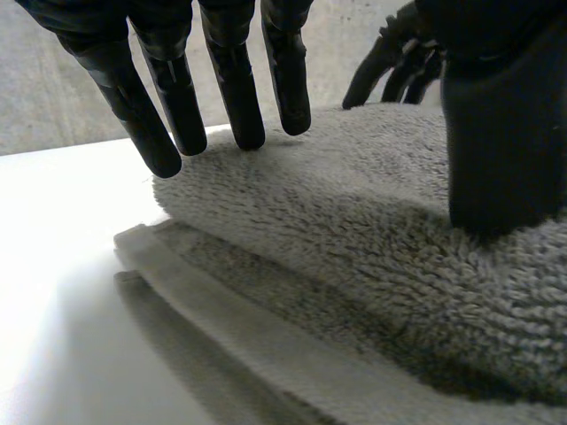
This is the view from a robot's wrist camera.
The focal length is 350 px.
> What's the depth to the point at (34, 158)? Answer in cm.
roughly 48.5 centimetres
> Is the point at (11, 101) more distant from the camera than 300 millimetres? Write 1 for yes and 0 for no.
1
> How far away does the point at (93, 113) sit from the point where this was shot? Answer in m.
roughly 0.568 metres
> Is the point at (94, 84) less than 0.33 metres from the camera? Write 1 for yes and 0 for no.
0
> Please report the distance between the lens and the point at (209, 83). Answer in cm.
roughly 67.1 centimetres
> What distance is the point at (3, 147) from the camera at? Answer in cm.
roughly 51.0 centimetres
